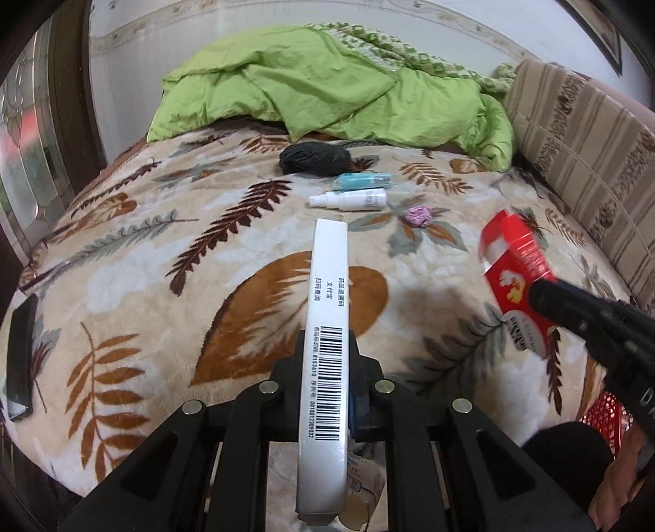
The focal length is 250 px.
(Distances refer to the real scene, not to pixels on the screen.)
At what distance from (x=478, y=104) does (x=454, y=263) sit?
2.139 ft

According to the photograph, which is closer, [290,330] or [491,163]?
[290,330]

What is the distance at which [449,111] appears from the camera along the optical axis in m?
0.517

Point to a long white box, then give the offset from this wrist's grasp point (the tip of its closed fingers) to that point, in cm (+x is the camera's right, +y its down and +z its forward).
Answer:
(328, 327), offset (0.1, -1.7, -5.1)

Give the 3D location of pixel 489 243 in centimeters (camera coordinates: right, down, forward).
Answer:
(9.6, -1.7, 12.5)

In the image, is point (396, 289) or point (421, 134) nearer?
point (396, 289)

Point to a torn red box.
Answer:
(512, 282)

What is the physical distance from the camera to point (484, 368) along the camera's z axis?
16.3 centimetres

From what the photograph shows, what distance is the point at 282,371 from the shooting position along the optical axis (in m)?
0.084

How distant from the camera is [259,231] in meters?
0.270

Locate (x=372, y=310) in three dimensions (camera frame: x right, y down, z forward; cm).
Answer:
(3.8, 3.1, 20.2)

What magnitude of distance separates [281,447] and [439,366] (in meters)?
0.125

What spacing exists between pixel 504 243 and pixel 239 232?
0.248 metres

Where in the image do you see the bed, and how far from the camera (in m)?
[123, 254], 0.224 m

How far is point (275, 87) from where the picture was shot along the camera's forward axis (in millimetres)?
444

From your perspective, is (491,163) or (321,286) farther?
(491,163)

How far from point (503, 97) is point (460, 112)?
279mm

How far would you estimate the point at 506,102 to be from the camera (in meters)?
0.505

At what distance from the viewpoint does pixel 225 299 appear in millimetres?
196

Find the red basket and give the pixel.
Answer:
[602,413]

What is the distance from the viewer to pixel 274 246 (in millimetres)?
253
